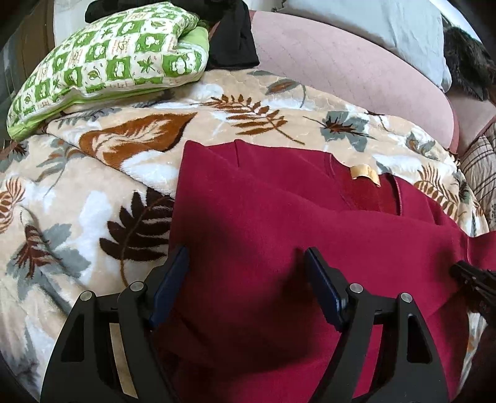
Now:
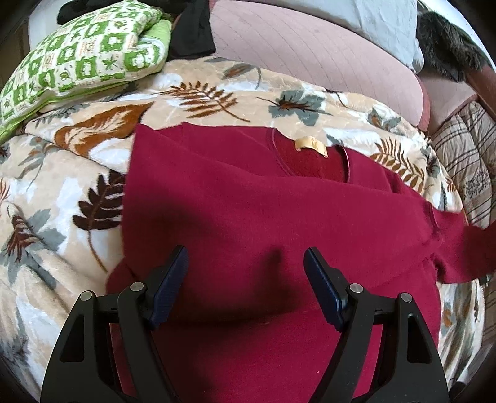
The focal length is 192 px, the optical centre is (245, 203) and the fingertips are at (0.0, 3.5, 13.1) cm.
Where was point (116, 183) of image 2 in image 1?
[157, 205]
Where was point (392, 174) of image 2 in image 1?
[435, 204]
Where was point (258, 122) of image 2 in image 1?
[313, 146]
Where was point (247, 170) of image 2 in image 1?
[310, 200]
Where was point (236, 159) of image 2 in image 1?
[300, 188]
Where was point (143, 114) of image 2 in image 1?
[186, 125]
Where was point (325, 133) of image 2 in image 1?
[375, 160]
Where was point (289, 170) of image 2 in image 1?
[350, 201]
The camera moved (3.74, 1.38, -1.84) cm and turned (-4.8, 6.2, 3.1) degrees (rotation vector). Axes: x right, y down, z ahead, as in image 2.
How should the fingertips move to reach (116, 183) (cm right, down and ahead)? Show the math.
Match in image 1: (157, 205)
Lens distortion: too large to triangulate
Depth: about 15.7 cm
Right of the camera: about -12.8 cm
Down from the camera: about -2.0 cm
From the fingertips = (right, down, depth) - fingertips = (-12.8, -2.0, 15.7) - (0.0, 3.5, 13.1) = (-12.8, -5.5, 2.6) cm
Is that point where the fingertips would close? no
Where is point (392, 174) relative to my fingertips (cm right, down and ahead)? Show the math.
Match in image 1: (435, 204)
Lens distortion: too large to triangulate
Depth: about 23.3 cm
Right of the camera: about 23.0 cm
Down from the camera: about -4.6 cm
From the fingertips = (right, down, depth) - fingertips = (23.0, -4.6, 23.3) - (0.0, 3.5, 13.1) = (23.0, -8.1, 10.2) cm
Is that point where the fingertips would close? no
